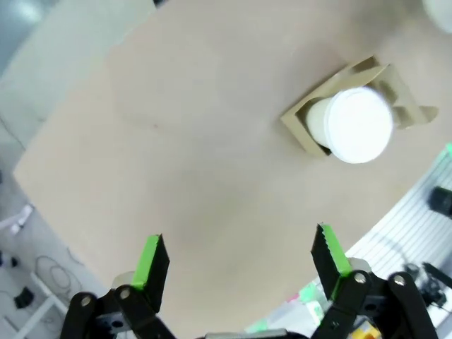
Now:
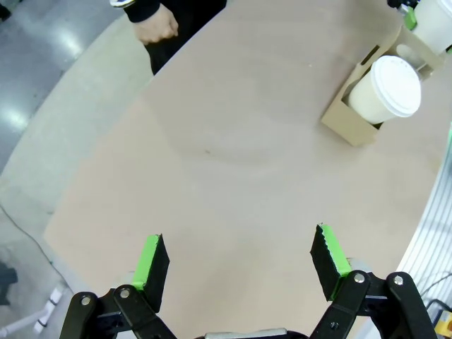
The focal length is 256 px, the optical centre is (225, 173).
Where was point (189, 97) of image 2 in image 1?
[152, 65]
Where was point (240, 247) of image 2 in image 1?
[168, 219]
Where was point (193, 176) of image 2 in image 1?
[139, 147]
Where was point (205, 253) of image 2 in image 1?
[138, 217]
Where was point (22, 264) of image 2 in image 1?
[9, 167]
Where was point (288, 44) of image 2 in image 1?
[276, 23]
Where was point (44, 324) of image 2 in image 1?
[21, 225]
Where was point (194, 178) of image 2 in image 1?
[140, 148]
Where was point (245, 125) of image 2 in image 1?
[199, 106]
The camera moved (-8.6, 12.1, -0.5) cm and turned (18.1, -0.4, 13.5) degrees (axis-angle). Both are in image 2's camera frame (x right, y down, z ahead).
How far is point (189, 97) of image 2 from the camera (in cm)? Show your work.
Match in image 1: (152, 65)
Lens distortion: too large to triangulate
Estimated depth ≈ 45.3 cm
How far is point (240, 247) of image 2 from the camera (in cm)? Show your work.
Match in image 1: (168, 219)
Lens distortion: small
With the camera's turn undone = (168, 219) rotated by (-18.1, 0.4, -13.5) degrees = (187, 324)
Shift in y = 324 - 247 = 77 px
Pixels from centre = 324 - 173 = 151 px
Depth = (focal length × move down - pixels from centre × move ahead) / shift = (256 × 12.1 - 151 × (-0.5)) / 77 = (3097.6 - (-75.5)) / 77 = 3173.1 / 77 = 41.2 cm
